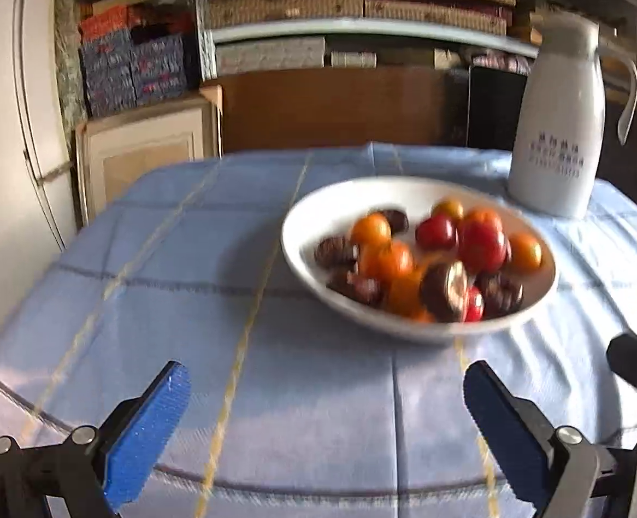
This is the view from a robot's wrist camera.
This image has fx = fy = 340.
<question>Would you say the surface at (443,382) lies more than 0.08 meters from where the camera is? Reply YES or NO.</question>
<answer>YES</answer>
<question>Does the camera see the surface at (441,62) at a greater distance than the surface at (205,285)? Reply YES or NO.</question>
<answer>YES</answer>
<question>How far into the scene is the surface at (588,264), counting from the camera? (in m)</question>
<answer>0.299</answer>
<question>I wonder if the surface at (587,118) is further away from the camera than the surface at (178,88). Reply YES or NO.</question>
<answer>NO</answer>
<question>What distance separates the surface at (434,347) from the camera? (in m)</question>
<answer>0.228</answer>
